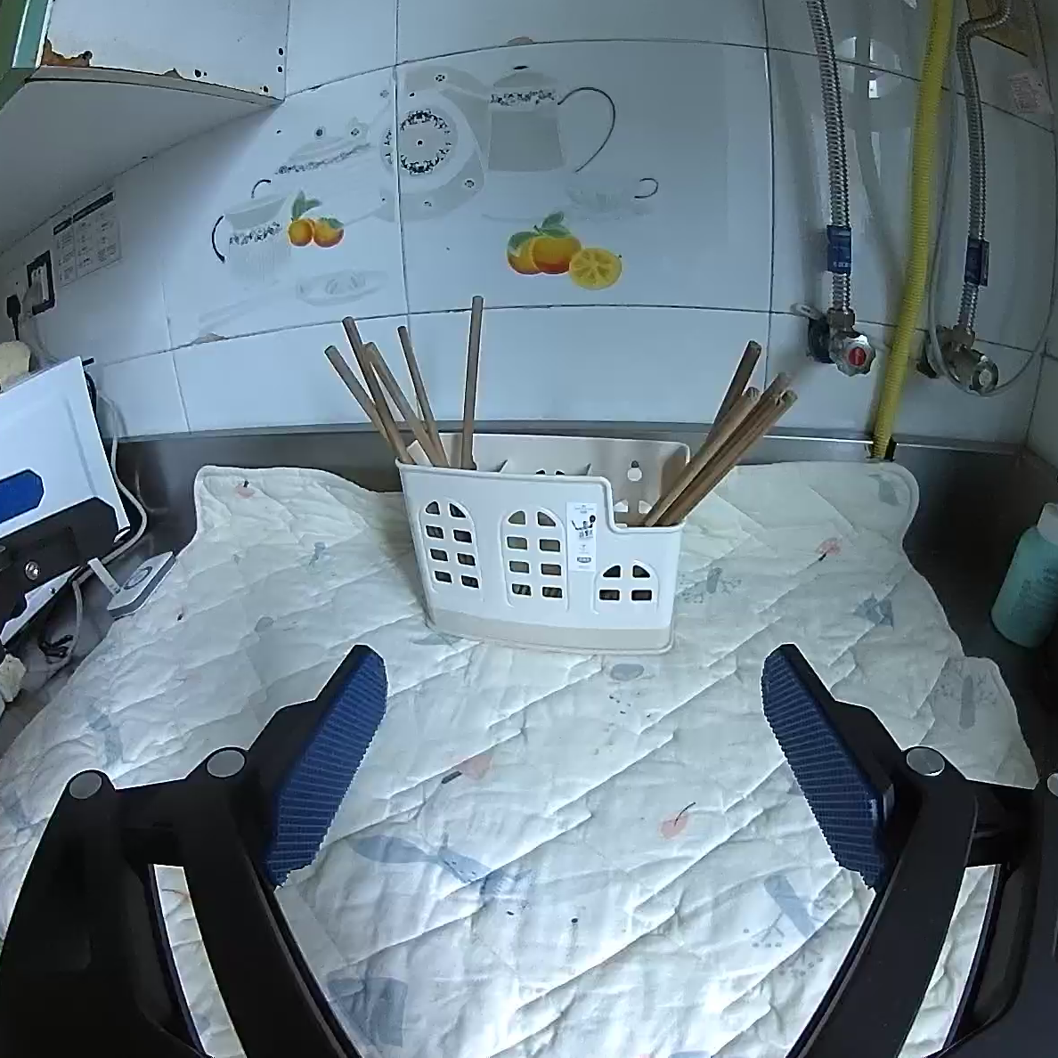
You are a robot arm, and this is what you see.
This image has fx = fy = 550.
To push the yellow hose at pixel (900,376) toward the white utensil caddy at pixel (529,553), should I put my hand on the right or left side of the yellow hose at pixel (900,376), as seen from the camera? right
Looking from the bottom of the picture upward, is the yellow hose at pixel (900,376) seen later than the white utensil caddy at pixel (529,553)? yes
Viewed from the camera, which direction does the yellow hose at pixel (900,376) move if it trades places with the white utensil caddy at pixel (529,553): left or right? left
